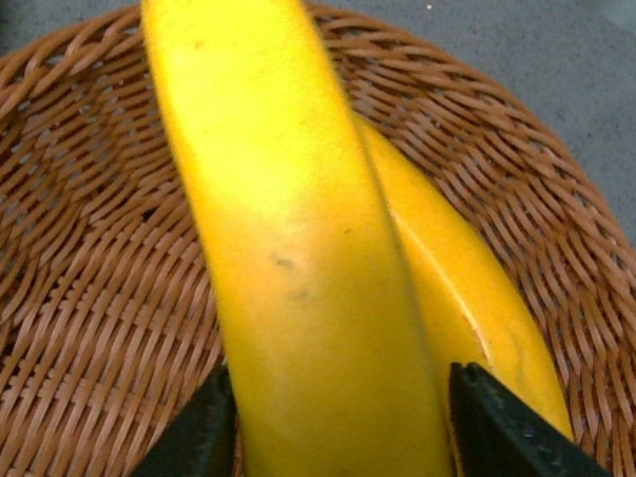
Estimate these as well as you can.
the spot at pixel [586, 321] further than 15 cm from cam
yes

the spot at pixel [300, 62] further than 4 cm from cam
yes

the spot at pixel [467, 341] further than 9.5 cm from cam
yes

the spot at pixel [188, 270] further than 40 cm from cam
no

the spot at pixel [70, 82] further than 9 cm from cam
yes

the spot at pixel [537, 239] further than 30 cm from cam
no

